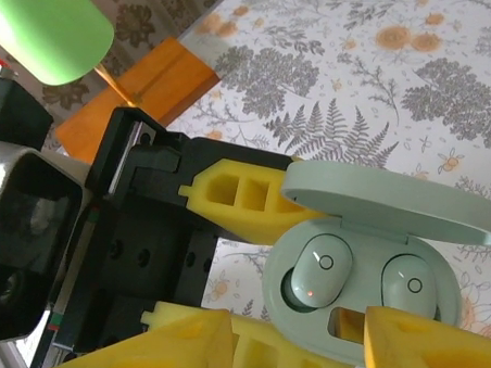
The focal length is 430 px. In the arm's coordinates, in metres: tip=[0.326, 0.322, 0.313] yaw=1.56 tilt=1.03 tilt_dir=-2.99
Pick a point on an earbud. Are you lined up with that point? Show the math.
Earbud: pixel (325, 264)
Where the gripper would land if lowered vertically: (327, 351)
Gap right in the picture ≈ 0.003 m
Gap up in the picture ≈ 0.022 m
Picture right, in the arm's axes = (cos(yaw), sin(yaw)) = (cos(1.56), sin(1.56)) = (0.011, 1.000)
Picture up, in the arm's axes = (-sin(yaw), cos(yaw)) = (-1.000, 0.011)
Move = gap right × picture right + gap up × picture up = 0.003 × (0.011, 1.000) + 0.022 × (-1.000, 0.011) = (-0.022, 0.003) m
New position = tip + move = (0.326, 0.322) + (-0.022, 0.003) = (0.304, 0.325) m
Distance to move = √((-0.022)² + 0.003²) = 0.022 m
Lined up (within 0.02 m)? 0.022 ≥ 0.02, so no
